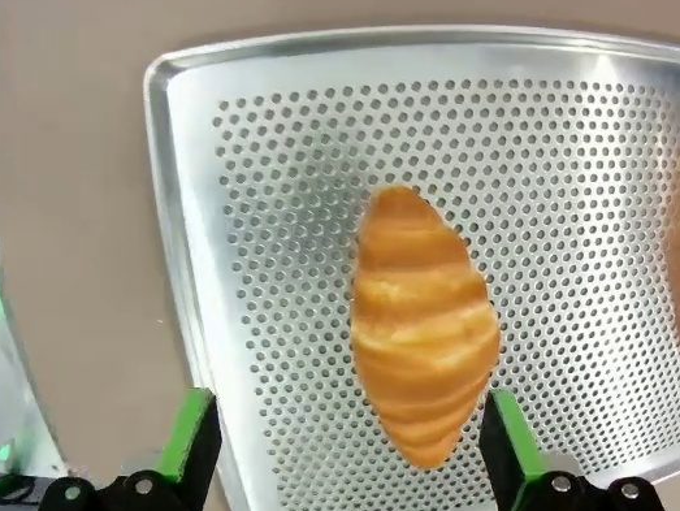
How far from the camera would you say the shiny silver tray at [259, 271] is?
0.225 m
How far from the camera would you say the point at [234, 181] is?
0.214 m
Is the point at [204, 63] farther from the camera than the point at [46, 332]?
No
